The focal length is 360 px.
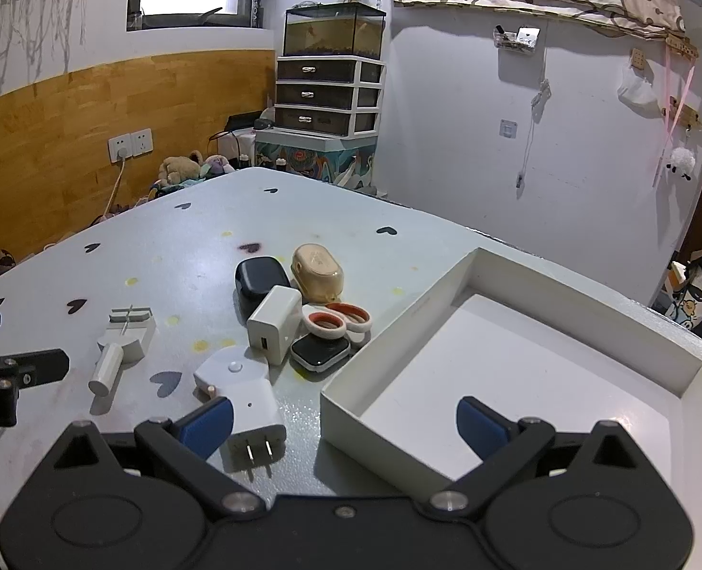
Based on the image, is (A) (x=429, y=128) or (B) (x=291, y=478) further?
(A) (x=429, y=128)

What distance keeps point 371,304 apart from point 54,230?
3.584 feet

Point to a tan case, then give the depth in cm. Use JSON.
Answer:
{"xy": [316, 272], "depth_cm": 33.6}

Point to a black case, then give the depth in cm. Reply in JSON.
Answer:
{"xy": [258, 279], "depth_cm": 33.6}

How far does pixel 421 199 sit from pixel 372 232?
836 mm

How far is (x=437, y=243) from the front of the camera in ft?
1.623

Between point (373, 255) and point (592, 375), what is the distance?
29.7cm

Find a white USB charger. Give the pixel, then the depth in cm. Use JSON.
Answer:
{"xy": [272, 325], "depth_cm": 26.2}

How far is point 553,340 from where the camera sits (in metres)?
0.329

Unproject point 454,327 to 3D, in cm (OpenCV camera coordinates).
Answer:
(10.1, 4.1, 33.7)

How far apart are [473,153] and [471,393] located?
1.029m

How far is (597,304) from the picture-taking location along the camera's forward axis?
313mm

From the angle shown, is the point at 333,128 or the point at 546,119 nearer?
the point at 546,119

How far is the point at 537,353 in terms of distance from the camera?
1.023 ft

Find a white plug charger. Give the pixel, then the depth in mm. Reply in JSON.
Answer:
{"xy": [251, 412], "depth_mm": 213}

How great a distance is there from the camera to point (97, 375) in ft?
0.718

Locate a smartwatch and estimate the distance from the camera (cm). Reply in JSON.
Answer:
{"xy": [318, 354], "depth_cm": 28.2}

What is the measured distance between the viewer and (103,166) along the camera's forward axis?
0.918m

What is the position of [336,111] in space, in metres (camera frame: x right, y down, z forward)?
(-0.047, -0.566, 1.062)

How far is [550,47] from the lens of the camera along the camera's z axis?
2.528ft

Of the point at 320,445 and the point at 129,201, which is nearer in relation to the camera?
the point at 320,445

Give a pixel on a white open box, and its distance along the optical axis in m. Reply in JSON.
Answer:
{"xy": [436, 291], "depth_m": 0.319}

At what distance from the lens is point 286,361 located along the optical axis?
0.289m
